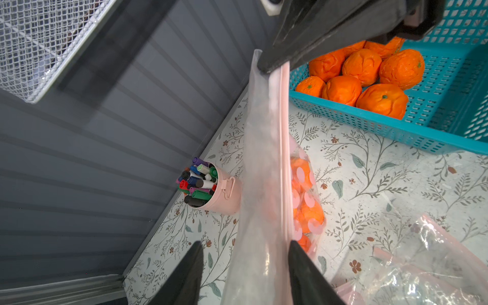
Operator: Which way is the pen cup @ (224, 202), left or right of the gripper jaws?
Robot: left
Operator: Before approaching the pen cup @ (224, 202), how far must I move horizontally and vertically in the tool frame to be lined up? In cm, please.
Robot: left 4.0; down 16.0
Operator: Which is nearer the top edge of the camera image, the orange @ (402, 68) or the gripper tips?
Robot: the orange @ (402, 68)
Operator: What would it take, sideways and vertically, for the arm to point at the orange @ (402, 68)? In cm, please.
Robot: right 27.0; up 7.6
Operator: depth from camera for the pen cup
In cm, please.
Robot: 35.5
